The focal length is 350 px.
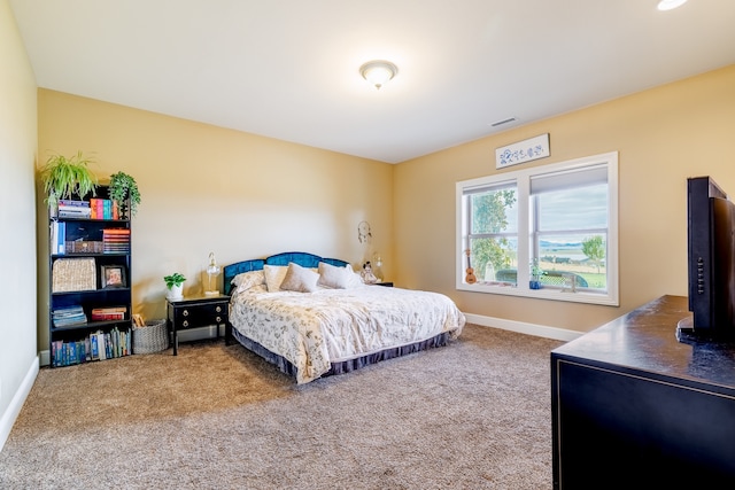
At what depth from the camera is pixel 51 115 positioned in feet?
11.4

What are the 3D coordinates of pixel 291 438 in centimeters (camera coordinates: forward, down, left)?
(208, 115, 45)

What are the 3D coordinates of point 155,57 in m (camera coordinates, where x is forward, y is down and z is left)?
(2.91, -1.55, 1.76)

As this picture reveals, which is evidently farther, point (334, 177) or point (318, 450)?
point (334, 177)

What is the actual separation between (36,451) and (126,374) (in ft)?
3.88

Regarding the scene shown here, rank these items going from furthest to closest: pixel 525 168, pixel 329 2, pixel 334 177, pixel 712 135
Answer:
pixel 334 177, pixel 525 168, pixel 712 135, pixel 329 2

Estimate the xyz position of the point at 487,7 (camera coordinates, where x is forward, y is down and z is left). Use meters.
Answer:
(2.32, -1.57, -0.79)

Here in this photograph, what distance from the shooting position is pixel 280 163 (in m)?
5.04

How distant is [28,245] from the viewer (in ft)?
9.37

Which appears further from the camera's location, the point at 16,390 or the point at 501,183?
the point at 501,183

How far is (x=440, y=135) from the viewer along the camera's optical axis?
487 centimetres

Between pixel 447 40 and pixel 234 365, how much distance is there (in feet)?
11.1

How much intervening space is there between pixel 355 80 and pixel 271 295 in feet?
7.95

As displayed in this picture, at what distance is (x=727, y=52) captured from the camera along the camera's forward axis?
285 cm

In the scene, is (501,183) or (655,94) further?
(501,183)

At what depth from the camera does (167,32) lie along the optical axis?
259 cm

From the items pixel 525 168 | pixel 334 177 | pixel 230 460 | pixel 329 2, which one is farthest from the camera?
pixel 334 177

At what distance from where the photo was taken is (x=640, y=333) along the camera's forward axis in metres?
1.30

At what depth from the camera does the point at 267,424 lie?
226 centimetres

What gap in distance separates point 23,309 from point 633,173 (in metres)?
5.59

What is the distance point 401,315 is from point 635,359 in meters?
2.64

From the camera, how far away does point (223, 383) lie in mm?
2914

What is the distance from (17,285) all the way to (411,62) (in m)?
3.45
